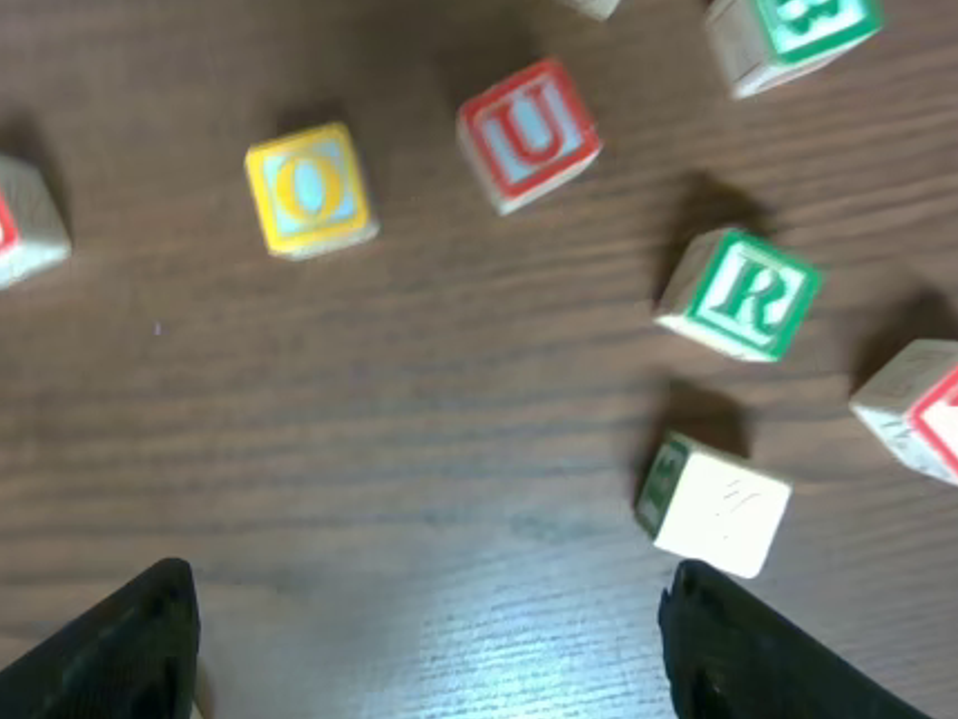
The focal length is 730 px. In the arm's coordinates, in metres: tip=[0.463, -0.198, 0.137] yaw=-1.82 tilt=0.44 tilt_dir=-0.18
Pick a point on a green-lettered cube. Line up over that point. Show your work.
Green-lettered cube: pixel (793, 12)
Going straight down, the gripper lands at: (434, 439)
Gap right in the image ≈ 0.095 m
Gap up in the image ≈ 0.122 m
Image right, in the arm's axes = (cos(yaw), sin(yaw)) = (cos(-1.82), sin(-1.82)) = (-0.247, -0.969)
Image up, in the arm's axes = (-sin(yaw), cos(yaw)) = (0.969, -0.247)
Move = gap right * image right + gap up * image up = 0.095 * (-0.247, -0.969) + 0.122 * (0.969, -0.247) = (0.095, -0.122) m
Target = tip + move = (0.463, -0.198) + (0.095, -0.122) = (0.558, -0.320) m
Distance to move = sqrt(0.095^2 + (-0.122)^2) = 0.155 m
Lined up before the move (within 0.02 m)? 0.155 >= 0.02, so no
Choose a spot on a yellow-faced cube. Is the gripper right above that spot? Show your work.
Yellow-faced cube: pixel (302, 166)
Going straight down, the gripper lands at: (434, 439)
Gap right in the image ≈ -0.037 m
Gap up in the image ≈ 0.080 m
Image right, in the arm's axes = (cos(yaw), sin(yaw)) = (cos(-1.82), sin(-1.82)) = (-0.247, -0.969)
Image up, in the arm's axes = (-sin(yaw), cos(yaw)) = (0.969, -0.247)
Move = gap right * image right + gap up * image up = -0.037 * (-0.247, -0.969) + 0.080 * (0.969, -0.247) = (0.087, 0.016) m
Target = tip + move = (0.463, -0.198) + (0.087, 0.016) = (0.550, -0.182) m
Distance to move = sqrt(0.087^2 + 0.016^2) = 0.088 m
Lined up (within 0.02 m)? 0.088 >= 0.02, so no
